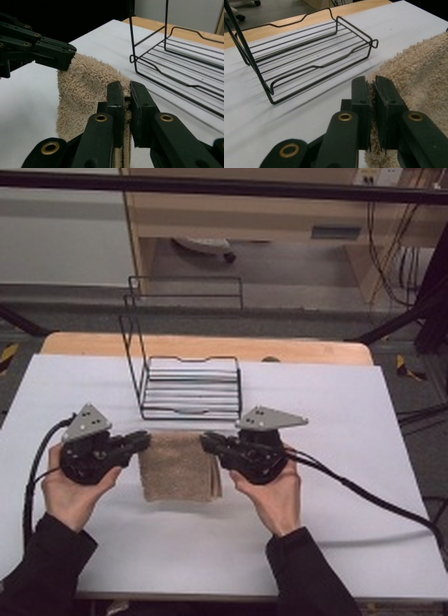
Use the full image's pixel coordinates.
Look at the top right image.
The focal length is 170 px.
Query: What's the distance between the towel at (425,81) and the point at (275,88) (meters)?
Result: 0.225 meters.
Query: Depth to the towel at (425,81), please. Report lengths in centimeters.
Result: 12.7 centimeters.
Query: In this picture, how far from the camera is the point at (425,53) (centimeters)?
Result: 11.6 centimeters.
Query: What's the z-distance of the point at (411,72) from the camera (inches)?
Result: 4.4 inches.
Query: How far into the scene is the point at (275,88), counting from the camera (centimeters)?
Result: 27.7 centimeters.
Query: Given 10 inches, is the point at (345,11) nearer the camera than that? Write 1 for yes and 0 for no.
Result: 0
